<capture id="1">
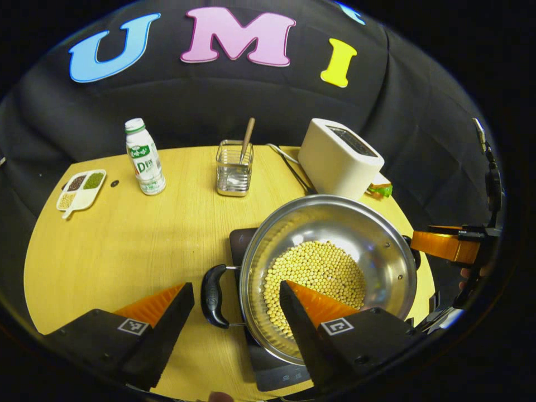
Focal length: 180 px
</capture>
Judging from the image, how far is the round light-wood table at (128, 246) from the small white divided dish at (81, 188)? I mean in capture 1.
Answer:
approx. 278 millimeters
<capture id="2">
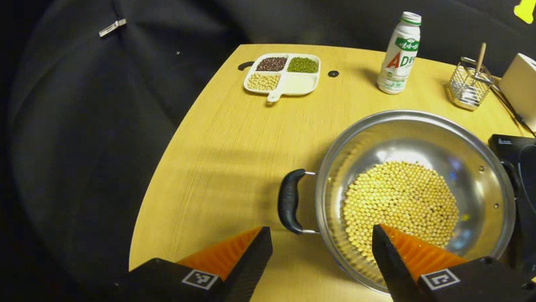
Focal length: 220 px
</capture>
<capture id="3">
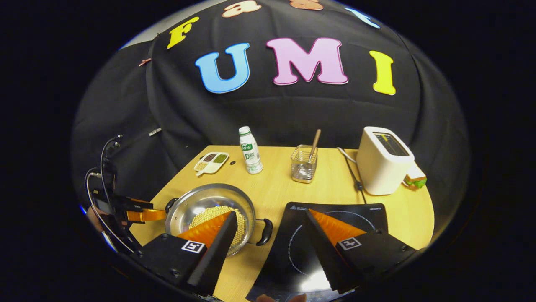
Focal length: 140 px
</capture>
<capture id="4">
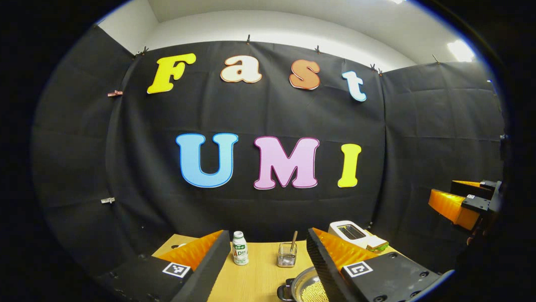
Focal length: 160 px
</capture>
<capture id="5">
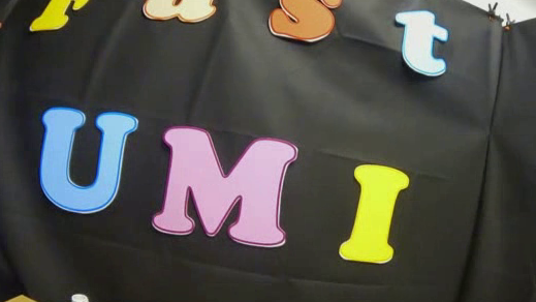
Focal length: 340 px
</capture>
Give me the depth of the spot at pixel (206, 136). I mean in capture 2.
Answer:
approx. 383 millimeters
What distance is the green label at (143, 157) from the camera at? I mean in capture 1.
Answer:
approx. 281 millimeters
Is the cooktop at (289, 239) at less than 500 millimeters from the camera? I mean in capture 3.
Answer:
yep
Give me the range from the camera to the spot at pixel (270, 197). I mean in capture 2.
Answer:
approx. 296 millimeters
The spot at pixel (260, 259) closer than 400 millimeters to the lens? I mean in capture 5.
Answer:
nope
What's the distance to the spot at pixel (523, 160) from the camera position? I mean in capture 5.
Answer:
approx. 821 millimeters
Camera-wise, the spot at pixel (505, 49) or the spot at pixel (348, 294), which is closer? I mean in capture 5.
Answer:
the spot at pixel (348, 294)
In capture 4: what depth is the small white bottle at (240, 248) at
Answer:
approx. 508 millimeters
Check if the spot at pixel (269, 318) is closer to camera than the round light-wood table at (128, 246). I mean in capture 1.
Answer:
yep
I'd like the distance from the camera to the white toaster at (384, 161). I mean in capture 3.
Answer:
approx. 251 millimeters
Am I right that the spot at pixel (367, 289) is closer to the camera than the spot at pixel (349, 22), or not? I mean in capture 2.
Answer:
yep
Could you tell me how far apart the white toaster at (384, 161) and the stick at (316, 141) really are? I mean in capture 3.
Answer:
approx. 258 millimeters
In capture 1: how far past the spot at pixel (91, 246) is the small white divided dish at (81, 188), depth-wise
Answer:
approx. 63 millimeters
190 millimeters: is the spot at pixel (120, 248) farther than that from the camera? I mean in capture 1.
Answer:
yep
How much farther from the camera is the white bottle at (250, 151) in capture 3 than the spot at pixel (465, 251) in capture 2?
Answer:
320 millimeters
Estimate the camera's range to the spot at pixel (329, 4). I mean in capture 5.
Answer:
approx. 1041 millimeters
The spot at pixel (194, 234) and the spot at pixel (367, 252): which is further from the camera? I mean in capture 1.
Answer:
the spot at pixel (194, 234)
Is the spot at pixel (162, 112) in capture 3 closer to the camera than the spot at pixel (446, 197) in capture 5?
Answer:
yep
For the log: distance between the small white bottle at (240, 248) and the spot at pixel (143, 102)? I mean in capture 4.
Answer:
approx. 1008 millimeters
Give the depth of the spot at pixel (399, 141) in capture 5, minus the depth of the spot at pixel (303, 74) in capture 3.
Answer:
411 millimeters
